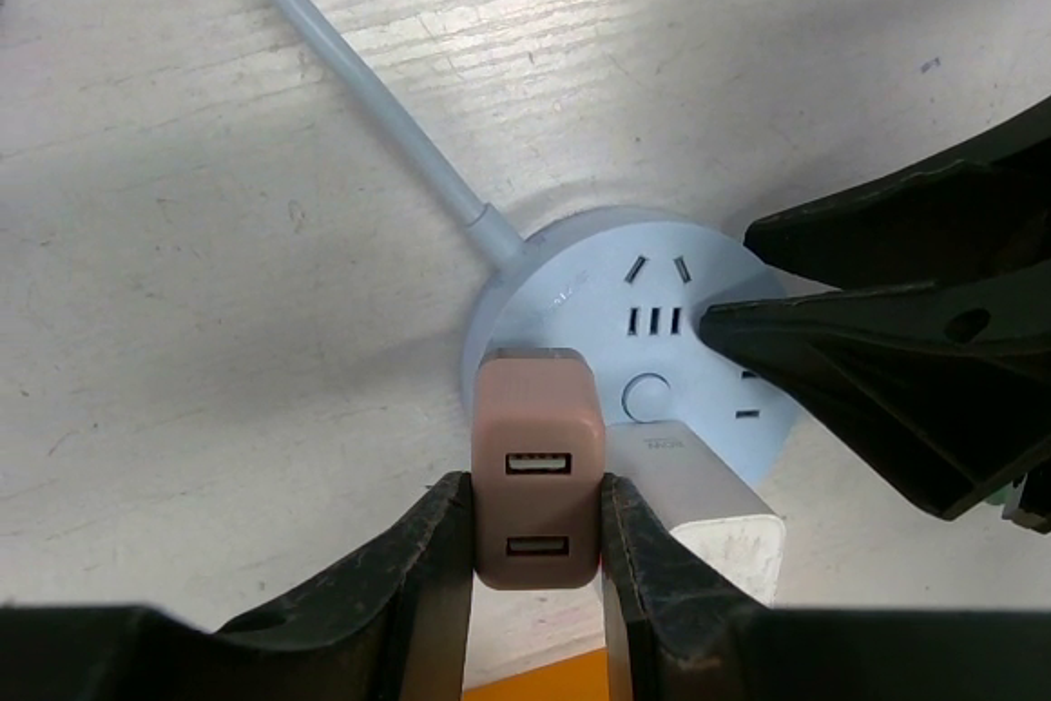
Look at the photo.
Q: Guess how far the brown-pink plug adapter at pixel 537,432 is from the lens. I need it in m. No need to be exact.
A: 0.13 metres.
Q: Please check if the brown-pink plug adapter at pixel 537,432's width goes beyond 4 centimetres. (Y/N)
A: N.
